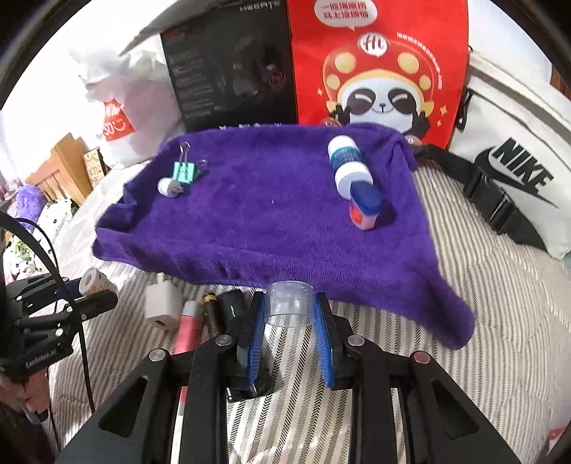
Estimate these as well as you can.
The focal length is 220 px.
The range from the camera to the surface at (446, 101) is 18.7 centimeters.
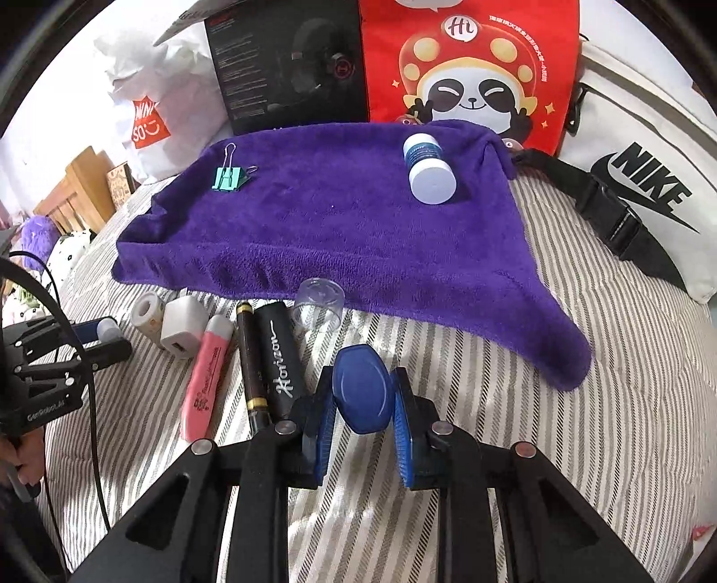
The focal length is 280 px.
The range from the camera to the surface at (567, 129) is 19.8 centimeters.
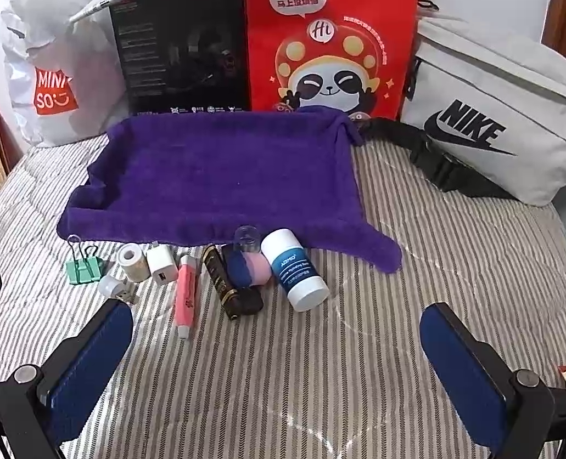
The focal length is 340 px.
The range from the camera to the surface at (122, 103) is 50.7 centimeters.
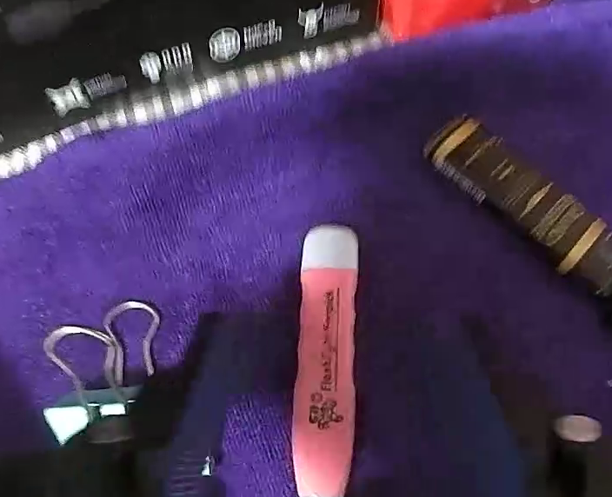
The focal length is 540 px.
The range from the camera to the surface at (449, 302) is 15.6 centimeters.
